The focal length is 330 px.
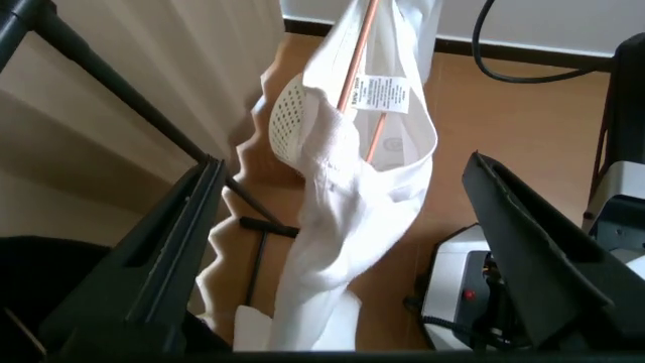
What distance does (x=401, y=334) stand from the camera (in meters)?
1.232

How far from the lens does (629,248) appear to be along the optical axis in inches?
17.84

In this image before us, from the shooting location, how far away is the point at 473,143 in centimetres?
142.6

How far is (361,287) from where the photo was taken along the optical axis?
129.4cm

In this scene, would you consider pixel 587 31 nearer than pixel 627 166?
No

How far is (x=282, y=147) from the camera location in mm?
1324

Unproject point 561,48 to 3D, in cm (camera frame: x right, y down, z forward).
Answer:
(108.9, -59.5, 147.1)

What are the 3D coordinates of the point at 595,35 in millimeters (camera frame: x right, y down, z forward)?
(1158, -611, 1377)

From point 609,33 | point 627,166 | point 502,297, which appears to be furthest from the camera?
point 609,33

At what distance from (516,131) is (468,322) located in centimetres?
87.2

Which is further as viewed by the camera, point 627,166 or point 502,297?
point 502,297

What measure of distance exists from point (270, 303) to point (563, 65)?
1682 millimetres

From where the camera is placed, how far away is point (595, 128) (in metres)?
1.379

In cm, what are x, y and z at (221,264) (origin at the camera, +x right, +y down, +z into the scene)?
(-42.2, 35.7, 138.9)

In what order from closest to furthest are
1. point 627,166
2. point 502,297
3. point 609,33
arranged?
point 627,166
point 502,297
point 609,33

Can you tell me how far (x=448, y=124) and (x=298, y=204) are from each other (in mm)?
760

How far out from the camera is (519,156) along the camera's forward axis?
1389 mm

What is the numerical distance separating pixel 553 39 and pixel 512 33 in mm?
175

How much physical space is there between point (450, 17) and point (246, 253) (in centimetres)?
137.7

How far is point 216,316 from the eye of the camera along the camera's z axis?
52.33 inches

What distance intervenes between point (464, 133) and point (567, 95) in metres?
0.494

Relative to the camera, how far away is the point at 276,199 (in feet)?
4.775
